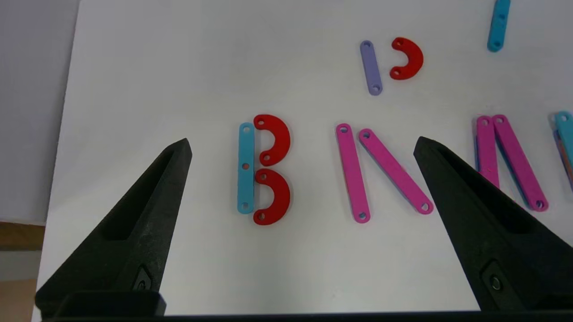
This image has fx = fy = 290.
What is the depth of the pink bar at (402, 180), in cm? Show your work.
True size ≈ 13.1 cm
Endpoints: (361, 131), (429, 212)
Apparent size = √((429 - 361)² + (212 - 131)²) = 106 px
Distance = focal length · true size / apparent size = 290 · 13.1 / 106 = 35.8 cm
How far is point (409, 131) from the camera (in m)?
0.388
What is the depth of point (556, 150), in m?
0.371
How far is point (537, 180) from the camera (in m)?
0.360
